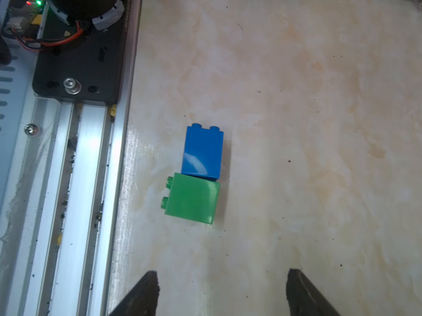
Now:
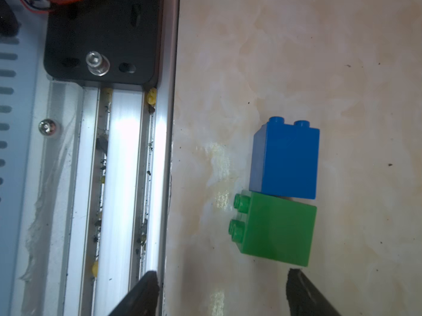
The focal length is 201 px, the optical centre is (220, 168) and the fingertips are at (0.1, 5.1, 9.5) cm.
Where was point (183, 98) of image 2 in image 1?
[136, 111]
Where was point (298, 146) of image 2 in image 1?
[209, 142]
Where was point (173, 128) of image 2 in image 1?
[127, 132]
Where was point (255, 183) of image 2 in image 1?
[181, 169]
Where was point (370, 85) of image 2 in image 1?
[274, 105]
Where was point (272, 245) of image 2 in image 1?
[186, 209]
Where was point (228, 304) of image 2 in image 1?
[164, 262]
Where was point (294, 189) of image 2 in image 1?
[204, 171]
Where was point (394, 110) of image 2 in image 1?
[292, 123]
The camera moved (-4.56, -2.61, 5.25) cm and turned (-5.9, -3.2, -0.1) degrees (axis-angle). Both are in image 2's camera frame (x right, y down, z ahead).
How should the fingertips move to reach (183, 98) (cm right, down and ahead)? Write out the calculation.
In image 1: (136, 111)
Lens distortion: small
Corrected for the turn = (136, 111) rotated by (5.9, 3.2, 0.1) degrees = (146, 89)
Disparity in x = 146 - 183 = -37 px
Pixels from centre = 146 - 220 = -74 px
Depth = (focal length * move right - pixels from centre * move ahead) / disparity = (201 * (-4.56) - (-74) * 5.25) / (-37) = (-916.56 - (-388.5)) / (-37) = -528.06 / (-37) = 14.3 cm
Right of the camera: about -2.7 cm
Down from the camera: about -4.6 cm
Offset = (right, down, depth) - fingertips = (-2.7, -4.6, 14.3) - (0.1, 5.1, 9.5) = (-2.8, -9.7, 4.8) cm
Would the fingertips close on that exact spot? no
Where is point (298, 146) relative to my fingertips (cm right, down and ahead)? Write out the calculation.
In image 1: (209, 142)
Lens distortion: small
Corrected for the turn = (209, 142) rotated by (5.9, 3.2, 0.1) degrees = (220, 121)
Disparity in x = 220 - 298 = -78 px
Pixels from centre = 220 - 220 = 0 px
Depth = (focal length * move right - pixels from centre * move ahead) / disparity = (201 * (-4.56) - 0 * 5.25) / (-78) = (-916.56 - 0) / (-78) = -916.56 / (-78) = 11.8 cm
Right of the camera = (x - centre x) * depth / focal length = (298 - 220) * 11.8 / 201 = 4.6 cm
Down from the camera = (y - centre y) * depth / focal length = (146 - 168) * 11.8 / 201 = -1.3 cm
Offset = (right, down, depth) - fingertips = (4.6, -1.3, 11.8) - (0.1, 5.1, 9.5) = (4.5, -6.4, 2.3) cm
Would the fingertips close on that exact spot? no
